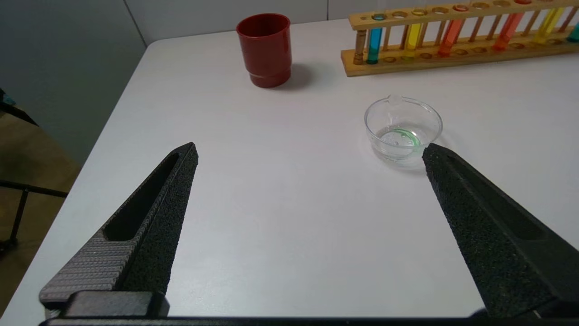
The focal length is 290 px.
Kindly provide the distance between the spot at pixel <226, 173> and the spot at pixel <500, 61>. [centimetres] 47.3 cm
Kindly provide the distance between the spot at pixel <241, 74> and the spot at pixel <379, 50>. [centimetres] 24.3 cm
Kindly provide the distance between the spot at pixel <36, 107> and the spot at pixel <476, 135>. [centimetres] 102.3 cm
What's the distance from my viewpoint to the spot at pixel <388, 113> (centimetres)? 39.0 cm
